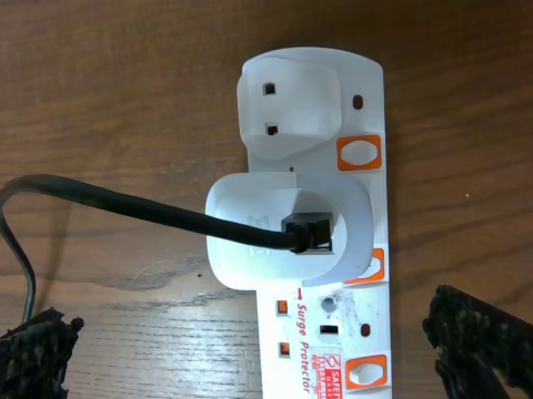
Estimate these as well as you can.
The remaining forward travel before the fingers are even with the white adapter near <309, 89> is 97 millimeters.
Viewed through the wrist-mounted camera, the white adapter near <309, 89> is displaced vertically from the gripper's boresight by 48 millimeters up.
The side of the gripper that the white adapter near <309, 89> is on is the right.
